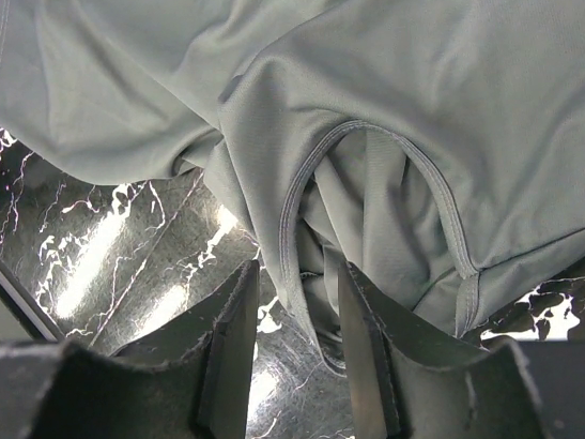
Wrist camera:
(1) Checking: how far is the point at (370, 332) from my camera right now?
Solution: The camera is 8.5 cm from the point at (370, 332).
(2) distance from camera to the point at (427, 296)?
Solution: The camera is 26.4 cm from the point at (427, 296).
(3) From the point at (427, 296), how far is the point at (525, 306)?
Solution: Roughly 6.0 cm in a straight line.
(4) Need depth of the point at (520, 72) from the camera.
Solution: The point at (520, 72) sits about 23.5 cm away.
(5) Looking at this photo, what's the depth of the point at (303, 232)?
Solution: The point at (303, 232) sits about 29.7 cm away.
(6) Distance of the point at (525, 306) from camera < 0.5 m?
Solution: yep
